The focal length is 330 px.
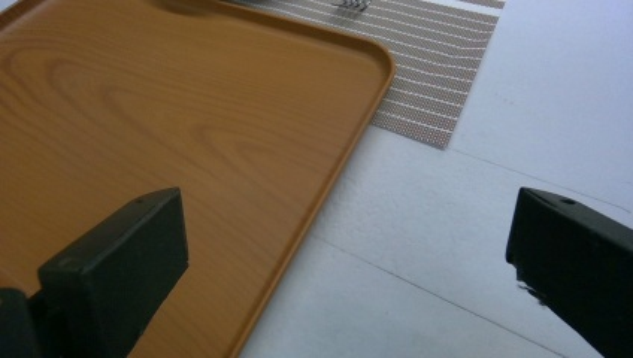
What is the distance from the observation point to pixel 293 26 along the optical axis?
0.885 feet

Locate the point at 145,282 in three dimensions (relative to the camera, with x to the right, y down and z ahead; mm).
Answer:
(-37, 23, 71)

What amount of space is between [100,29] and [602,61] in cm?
42.5

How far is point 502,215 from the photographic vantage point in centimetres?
18.7

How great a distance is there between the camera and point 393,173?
0.205 meters

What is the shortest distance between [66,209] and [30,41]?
8.20 inches

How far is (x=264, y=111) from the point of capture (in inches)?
9.23

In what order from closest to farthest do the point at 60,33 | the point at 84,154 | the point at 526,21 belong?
the point at 84,154 → the point at 526,21 → the point at 60,33

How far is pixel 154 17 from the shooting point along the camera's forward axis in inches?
12.10

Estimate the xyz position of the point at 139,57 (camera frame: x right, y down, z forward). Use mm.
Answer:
(-152, -105, 278)

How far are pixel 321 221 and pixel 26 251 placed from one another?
0.589 feet

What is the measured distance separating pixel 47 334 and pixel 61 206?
198mm

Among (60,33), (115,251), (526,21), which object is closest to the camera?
(115,251)

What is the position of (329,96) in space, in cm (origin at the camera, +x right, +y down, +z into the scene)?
(1.0, -6.0, 23.7)

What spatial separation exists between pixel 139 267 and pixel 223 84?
20.8 centimetres

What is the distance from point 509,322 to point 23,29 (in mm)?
466

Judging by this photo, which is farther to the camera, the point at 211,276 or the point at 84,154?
the point at 84,154

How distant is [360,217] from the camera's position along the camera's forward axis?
0.192m

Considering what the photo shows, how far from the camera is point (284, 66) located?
0.256m

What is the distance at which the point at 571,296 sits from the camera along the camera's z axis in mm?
73

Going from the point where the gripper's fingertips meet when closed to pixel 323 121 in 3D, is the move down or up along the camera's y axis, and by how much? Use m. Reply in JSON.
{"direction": "up", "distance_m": 0.046}

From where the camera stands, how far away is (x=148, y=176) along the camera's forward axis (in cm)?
21.4

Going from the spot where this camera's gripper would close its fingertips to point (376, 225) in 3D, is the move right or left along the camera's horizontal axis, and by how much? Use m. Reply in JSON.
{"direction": "right", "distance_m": 0.027}

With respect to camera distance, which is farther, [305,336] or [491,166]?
[491,166]

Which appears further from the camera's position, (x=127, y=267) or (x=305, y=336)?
(x=305, y=336)

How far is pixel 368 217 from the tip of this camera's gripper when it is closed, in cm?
8.4

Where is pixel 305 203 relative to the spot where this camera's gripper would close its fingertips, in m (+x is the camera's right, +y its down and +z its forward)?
(-0.015, 0.008, 0.083)
